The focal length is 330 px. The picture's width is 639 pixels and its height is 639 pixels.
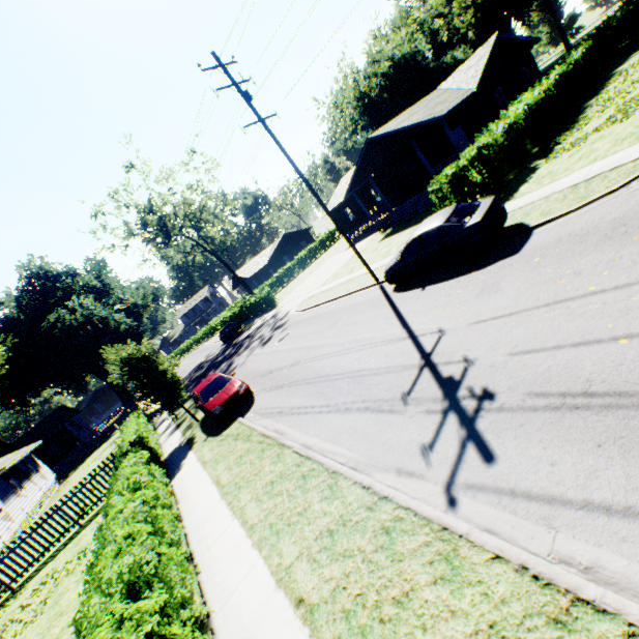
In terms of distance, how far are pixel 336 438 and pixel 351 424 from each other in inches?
19.2

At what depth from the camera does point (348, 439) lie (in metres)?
7.26

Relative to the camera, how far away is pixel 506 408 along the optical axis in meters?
5.19

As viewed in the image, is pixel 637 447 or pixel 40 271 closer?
pixel 637 447

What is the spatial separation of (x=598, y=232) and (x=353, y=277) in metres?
14.3

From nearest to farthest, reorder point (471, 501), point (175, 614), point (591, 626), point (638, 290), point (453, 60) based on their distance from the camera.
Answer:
1. point (591, 626)
2. point (471, 501)
3. point (175, 614)
4. point (638, 290)
5. point (453, 60)

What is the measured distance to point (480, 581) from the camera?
3.45 metres

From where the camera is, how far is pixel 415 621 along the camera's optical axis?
138 inches

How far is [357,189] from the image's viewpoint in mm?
34284

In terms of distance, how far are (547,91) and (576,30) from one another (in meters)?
90.0

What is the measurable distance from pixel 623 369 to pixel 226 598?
708 centimetres

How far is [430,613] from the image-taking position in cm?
349

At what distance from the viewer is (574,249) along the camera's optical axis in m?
7.62

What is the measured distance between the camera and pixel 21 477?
27.9 meters

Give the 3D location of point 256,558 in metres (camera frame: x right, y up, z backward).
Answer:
(-1.14, -4.31, -5.88)

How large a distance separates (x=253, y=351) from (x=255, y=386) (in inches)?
315

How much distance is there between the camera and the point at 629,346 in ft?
15.4

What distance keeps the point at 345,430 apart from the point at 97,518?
47.0 feet

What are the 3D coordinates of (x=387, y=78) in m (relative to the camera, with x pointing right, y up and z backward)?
(10.29, 36.52, -50.90)

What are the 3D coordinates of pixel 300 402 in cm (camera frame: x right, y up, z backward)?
(-61, -267, -1062)

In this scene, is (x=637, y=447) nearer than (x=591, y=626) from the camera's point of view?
No

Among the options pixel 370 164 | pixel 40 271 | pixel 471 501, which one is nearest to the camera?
pixel 471 501
